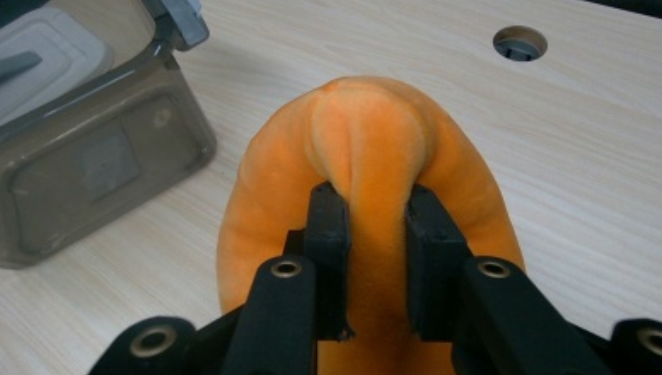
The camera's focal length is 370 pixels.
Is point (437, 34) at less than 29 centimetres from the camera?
nope
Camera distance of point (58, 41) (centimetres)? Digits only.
43.0
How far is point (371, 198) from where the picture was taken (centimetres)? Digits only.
9.1
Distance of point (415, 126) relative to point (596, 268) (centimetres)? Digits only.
23.4
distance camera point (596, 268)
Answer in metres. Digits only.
0.250
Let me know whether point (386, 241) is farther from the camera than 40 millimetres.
yep
